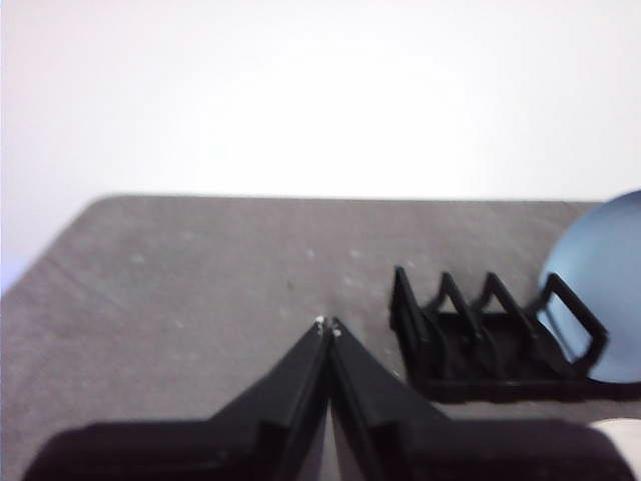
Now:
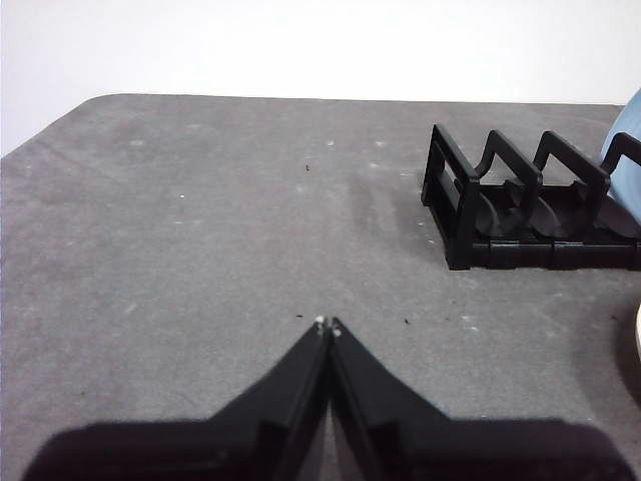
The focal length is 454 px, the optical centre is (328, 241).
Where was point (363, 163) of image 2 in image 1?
[339, 279]
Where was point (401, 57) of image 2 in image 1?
[374, 163]
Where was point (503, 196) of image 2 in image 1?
[456, 327]
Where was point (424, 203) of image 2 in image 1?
[391, 328]
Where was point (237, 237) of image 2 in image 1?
[229, 373]
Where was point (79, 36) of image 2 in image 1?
[83, 147]
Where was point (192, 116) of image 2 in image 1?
[187, 223]
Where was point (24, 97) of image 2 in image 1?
[29, 199]
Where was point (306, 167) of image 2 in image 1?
[289, 285]
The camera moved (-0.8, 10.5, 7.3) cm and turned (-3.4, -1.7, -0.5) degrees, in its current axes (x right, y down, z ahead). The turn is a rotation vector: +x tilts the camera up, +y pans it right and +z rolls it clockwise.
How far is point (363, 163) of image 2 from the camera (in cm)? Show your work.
Same point in image 1: (339, 279)
Lens distortion: small
Corrected for the turn = (339, 279) rotated by (3.4, 1.7, 0.5) degrees = (352, 252)
Parallax in y = 252 - 163 = 89 px
Pixels from centre = 252 - 241 = 11 px
Depth = (focal length * move down - pixels from centre * move ahead) / parallax = (454 * 10.5 - 11 * 7.3) / 89 = (4767 - 80.3) / 89 = 4686.7 / 89 = 52.7 cm
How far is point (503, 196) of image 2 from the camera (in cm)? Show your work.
Same point in image 1: (456, 327)
Lens distortion: small
Corrected for the turn = (456, 327) rotated by (3.4, 1.7, 0.5) degrees = (469, 301)
Parallax in y = 301 - 196 = 105 px
Pixels from centre = 301 - 241 = 60 px
Depth = (focal length * move down - pixels from centre * move ahead) / parallax = (454 * 10.5 - 60 * 7.3) / 105 = (4767 - 438) / 105 = 4329 / 105 = 41.2 cm
